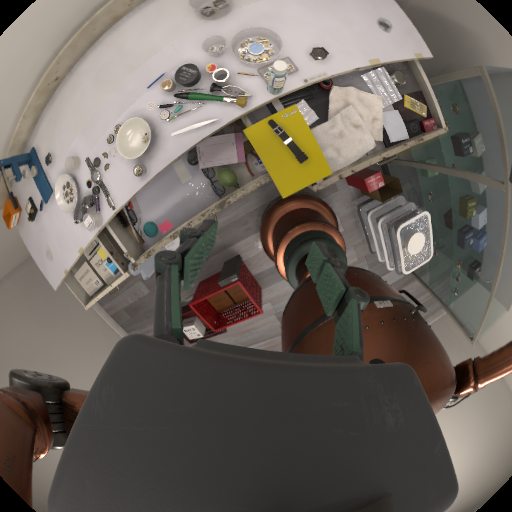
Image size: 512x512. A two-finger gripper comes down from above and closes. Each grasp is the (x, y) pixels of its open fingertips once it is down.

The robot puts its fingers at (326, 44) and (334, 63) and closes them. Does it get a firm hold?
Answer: No

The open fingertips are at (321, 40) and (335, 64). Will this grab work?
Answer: No

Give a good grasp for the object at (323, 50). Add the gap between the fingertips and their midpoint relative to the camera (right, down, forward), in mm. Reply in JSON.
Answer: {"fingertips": [[314, 44], [323, 63]], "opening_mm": 62, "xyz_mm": [151, -483, 296]}

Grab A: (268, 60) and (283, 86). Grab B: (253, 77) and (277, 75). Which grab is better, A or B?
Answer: A

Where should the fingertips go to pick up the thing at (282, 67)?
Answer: [[266, 69], [290, 74]]

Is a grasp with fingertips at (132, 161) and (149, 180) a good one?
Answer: No

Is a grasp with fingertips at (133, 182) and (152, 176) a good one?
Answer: No

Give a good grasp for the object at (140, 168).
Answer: [[137, 178], [146, 162]]

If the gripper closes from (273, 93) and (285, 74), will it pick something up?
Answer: No

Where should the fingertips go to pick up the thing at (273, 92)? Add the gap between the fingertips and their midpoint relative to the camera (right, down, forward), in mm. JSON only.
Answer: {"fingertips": [[261, 84], [294, 81]], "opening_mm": 66, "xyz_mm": [43, -336, 293]}

